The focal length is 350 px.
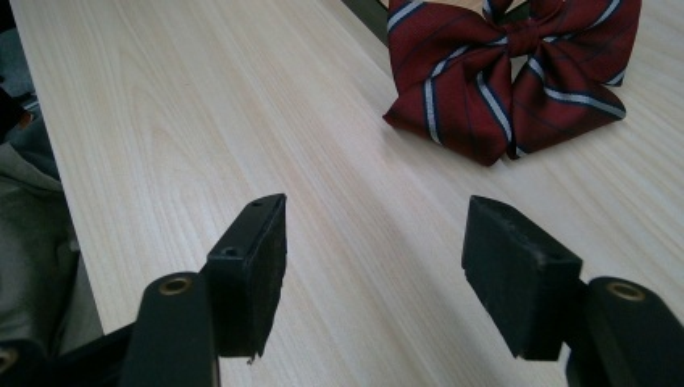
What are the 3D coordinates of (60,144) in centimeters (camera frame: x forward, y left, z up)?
(24.1, 19.4, 3.4)

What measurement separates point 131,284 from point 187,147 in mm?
88

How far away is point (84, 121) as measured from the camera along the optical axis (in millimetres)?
245

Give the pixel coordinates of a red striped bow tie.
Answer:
[515,73]

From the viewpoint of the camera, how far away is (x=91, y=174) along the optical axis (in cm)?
22.8

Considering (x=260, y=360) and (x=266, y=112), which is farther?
(x=266, y=112)

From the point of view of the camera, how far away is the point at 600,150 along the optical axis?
0.191 m

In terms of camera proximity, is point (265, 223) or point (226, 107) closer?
point (265, 223)

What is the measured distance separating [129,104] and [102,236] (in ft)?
0.313

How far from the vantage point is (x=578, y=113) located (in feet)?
0.591

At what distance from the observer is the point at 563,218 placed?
18.1cm

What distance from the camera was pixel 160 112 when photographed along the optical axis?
0.784 ft

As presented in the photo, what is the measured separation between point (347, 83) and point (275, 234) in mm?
162

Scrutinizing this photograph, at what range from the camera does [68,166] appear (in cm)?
23.3

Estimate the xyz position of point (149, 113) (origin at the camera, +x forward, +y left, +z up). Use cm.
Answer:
(24.0, 13.2, 5.5)

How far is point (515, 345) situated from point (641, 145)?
6.96 inches

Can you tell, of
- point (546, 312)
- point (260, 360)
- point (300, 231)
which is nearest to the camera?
point (546, 312)

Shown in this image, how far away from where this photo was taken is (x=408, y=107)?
7.25 inches
